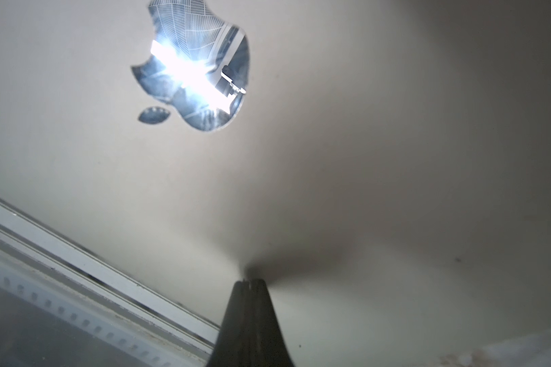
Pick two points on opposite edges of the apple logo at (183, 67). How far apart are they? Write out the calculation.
Physical size ≈ 2.8 cm
Opposite edges: (156, 99), (225, 21)
Apparent size = √((225 - 156)² + (99 - 21)²) = 104 px
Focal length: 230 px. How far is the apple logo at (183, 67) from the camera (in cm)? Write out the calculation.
Distance = focal length · physical size / apparent size = 230 · 2.8 / 104 = 6.2 cm
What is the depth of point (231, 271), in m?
0.100
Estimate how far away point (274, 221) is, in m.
0.081
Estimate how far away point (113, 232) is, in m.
0.102
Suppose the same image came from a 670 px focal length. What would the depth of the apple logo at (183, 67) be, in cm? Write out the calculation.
Distance = focal length · physical size / apparent size = 670 · 2.8 / 104 = 18.0 cm
